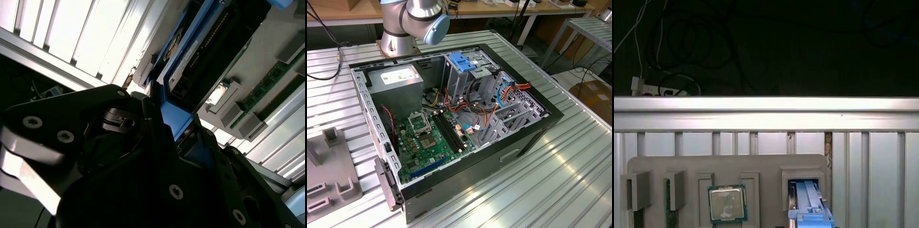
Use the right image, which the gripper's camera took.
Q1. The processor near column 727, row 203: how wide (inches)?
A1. around 1.4 inches

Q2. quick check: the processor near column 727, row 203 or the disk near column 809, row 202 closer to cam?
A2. the disk

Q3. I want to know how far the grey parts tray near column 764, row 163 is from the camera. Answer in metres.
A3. around 0.269 metres

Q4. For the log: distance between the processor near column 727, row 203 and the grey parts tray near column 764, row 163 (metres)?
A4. around 0.053 metres

